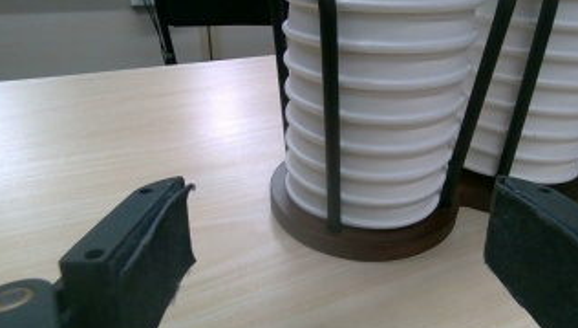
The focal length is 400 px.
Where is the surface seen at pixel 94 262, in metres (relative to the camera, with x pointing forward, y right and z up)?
(0.063, -0.031, -0.016)

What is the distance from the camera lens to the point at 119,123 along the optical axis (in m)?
0.337

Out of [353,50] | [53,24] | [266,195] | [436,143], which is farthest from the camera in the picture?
[53,24]

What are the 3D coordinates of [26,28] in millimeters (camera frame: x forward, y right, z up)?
(1349, -876, 452)

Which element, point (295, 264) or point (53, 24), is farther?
point (53, 24)

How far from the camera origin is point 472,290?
6.87 inches

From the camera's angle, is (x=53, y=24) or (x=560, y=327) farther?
(x=53, y=24)

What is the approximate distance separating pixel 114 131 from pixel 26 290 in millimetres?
283

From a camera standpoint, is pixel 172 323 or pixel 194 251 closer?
pixel 172 323

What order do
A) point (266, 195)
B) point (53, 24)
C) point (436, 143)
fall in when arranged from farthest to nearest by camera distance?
point (53, 24) > point (266, 195) > point (436, 143)

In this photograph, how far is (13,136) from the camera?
314 millimetres

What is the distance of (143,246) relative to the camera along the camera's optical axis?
0.073 metres

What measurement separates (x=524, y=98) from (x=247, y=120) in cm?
21.6

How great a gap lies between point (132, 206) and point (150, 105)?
31.3 cm

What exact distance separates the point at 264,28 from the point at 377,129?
1.518 meters

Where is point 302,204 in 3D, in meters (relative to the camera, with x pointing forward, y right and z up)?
(0.208, 0.007, -0.021)

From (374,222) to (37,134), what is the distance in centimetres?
27.5

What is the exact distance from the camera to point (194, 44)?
1.509 m

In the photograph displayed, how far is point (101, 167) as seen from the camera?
0.271 meters

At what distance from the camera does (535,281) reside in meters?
0.080

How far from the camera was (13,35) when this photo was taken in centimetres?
134.5

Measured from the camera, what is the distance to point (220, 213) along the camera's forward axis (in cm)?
22.7

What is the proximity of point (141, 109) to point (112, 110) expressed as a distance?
0.025 meters
